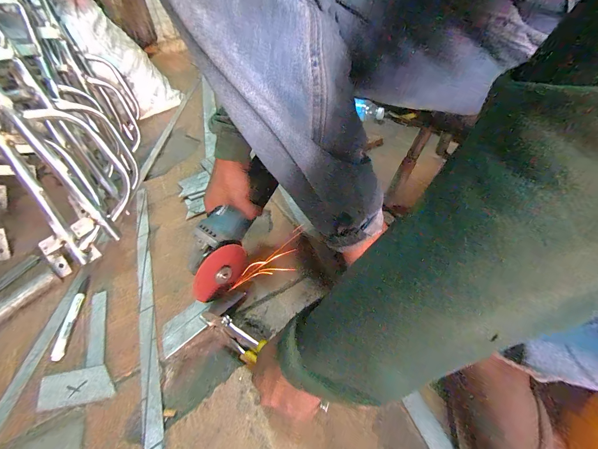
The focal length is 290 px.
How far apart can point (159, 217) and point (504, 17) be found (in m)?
0.646

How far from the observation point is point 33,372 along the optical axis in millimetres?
409

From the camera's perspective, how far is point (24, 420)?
1.205 feet

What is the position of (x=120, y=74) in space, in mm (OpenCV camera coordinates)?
(-556, -469, 896)

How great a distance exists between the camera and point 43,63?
2.042 feet

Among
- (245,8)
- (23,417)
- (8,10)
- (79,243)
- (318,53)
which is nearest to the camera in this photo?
(245,8)

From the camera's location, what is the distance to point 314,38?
0.622 ft

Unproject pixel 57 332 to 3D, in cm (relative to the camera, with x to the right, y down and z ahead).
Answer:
(-37.7, 16.8, 44.8)

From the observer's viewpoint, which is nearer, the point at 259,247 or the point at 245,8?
the point at 245,8

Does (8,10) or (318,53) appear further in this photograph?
(8,10)

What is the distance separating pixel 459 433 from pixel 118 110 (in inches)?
40.58

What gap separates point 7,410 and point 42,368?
54 mm

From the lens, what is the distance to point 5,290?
50.3 centimetres

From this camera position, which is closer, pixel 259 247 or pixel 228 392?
pixel 228 392

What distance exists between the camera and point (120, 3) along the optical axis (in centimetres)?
148.7

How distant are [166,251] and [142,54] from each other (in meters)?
0.839

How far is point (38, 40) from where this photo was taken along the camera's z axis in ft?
2.068

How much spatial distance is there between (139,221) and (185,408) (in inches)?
16.45

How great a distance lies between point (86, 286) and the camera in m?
0.516

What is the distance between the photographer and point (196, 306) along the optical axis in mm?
438

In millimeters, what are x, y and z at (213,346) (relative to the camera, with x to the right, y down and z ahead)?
(-126, 179, 423)

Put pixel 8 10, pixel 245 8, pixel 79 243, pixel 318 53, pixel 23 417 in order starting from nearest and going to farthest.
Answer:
pixel 245 8, pixel 318 53, pixel 23 417, pixel 79 243, pixel 8 10

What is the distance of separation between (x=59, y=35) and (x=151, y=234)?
529 millimetres
